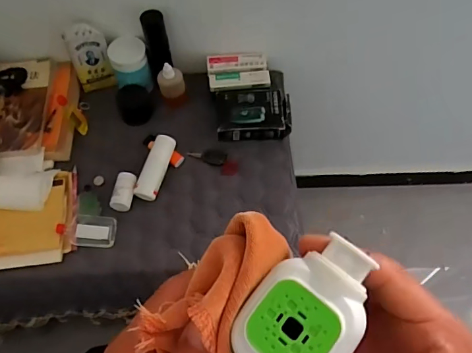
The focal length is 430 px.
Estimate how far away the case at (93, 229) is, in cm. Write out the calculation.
Endpoints: (75, 230), (116, 230)
True size ≈ 6.7 cm
Size in pixels = 116 - 75 = 41 px
Distance = focal length * true size / size in pixels = 430 * 6.7 / 41 = 70.3 cm
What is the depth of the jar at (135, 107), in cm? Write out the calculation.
Endpoints: (135, 84), (135, 125)
True size ≈ 8.0 cm
Size in pixels = 125 - 84 = 41 px
Distance = focal length * true size / size in pixels = 430 * 8.0 / 41 = 83.9 cm
